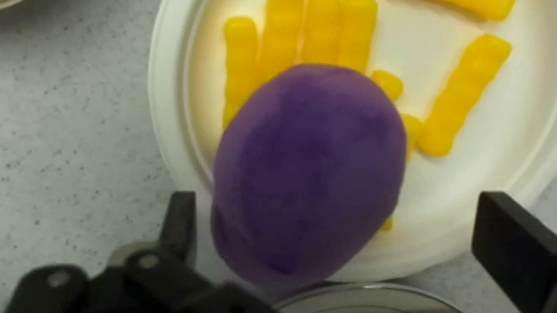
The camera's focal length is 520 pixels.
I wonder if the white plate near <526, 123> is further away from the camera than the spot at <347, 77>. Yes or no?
Yes
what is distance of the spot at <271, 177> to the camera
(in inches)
5.8 in
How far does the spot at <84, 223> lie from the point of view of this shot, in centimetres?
22.5 cm
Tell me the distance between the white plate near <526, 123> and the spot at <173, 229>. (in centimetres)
16.3 cm
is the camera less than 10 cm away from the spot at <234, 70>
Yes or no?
No
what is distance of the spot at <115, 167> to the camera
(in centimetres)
21.7 cm
